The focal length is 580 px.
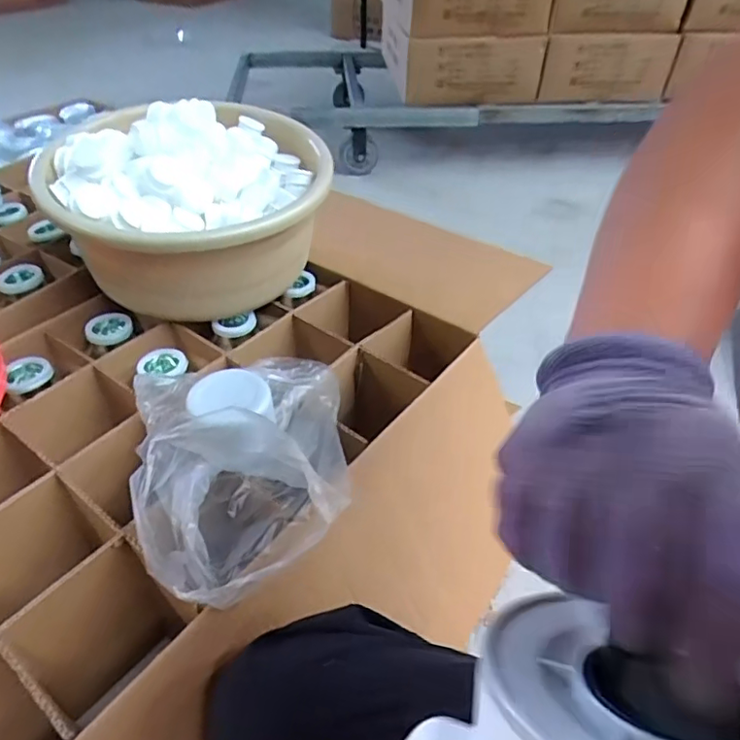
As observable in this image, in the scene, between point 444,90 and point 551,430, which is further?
point 444,90

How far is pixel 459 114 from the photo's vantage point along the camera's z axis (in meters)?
2.178

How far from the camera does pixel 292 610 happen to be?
0.539 metres

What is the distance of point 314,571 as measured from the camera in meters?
0.552

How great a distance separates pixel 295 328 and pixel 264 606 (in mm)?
381

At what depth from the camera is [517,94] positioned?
2285 mm

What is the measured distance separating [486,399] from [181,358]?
38.9 centimetres

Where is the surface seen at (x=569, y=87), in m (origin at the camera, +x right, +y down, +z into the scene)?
(0.761, -1.076, 2.200)

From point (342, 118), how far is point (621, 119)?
1109 mm

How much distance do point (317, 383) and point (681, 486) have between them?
52.2 centimetres

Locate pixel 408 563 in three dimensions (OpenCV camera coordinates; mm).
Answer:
(43, 219, 653)

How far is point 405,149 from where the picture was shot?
90.36 inches

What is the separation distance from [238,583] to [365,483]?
19.9 centimetres

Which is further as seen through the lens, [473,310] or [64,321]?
[473,310]

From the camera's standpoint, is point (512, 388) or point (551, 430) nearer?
point (551, 430)

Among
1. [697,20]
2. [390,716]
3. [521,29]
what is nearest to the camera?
[390,716]

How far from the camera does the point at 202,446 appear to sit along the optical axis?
550mm

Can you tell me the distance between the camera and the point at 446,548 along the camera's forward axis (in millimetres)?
704

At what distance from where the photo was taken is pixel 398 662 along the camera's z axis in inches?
16.65

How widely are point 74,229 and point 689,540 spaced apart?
67.4 centimetres

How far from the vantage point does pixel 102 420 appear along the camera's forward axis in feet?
2.429

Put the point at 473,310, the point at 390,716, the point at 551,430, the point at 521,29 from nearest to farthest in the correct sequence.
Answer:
the point at 551,430 < the point at 390,716 < the point at 473,310 < the point at 521,29

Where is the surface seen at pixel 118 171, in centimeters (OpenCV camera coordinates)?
(-32.3, -25.6, 74.2)
